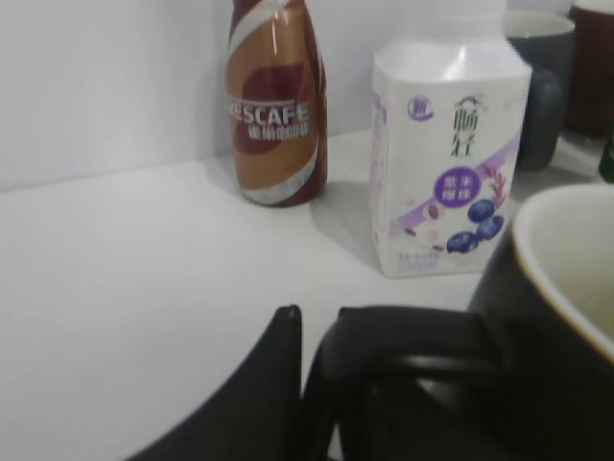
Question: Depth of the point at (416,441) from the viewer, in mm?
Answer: 65 mm

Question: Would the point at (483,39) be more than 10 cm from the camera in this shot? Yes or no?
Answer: yes

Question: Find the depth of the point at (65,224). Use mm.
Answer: 273 mm

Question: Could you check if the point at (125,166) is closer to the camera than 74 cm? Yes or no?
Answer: yes

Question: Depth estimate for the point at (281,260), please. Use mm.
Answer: 238 mm

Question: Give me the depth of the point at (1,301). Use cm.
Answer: 21.9 cm

